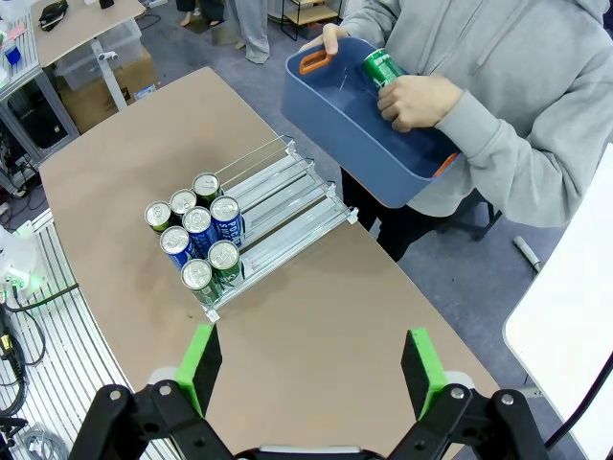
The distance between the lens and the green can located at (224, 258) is 55.5 cm.
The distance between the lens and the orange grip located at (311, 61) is 58.2 cm.
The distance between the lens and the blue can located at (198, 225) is 57.4 cm.
